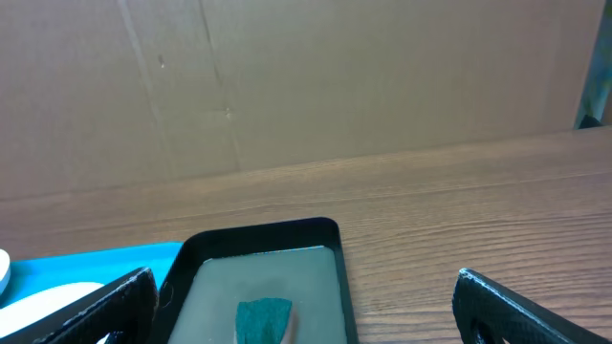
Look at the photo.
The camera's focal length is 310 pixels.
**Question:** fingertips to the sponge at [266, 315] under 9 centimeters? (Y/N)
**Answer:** N

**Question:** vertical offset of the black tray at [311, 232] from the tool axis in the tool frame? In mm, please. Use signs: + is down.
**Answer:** 155

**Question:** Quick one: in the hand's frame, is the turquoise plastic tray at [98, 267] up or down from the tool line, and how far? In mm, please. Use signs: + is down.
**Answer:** 220

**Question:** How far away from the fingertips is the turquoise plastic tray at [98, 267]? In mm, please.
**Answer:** 434

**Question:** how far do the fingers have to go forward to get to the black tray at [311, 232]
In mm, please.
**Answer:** 242

